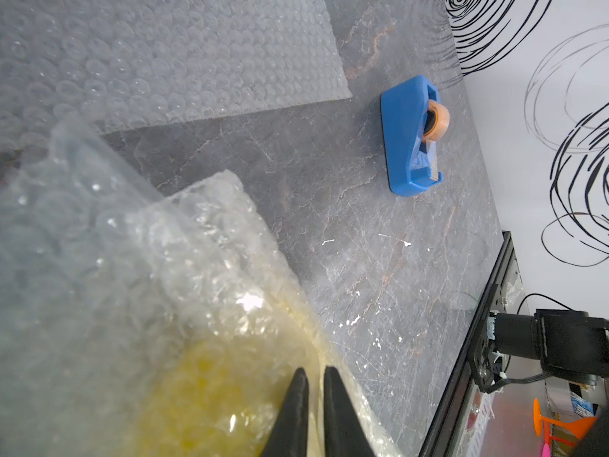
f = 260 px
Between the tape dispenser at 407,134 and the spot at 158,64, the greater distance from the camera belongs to the tape dispenser at 407,134.
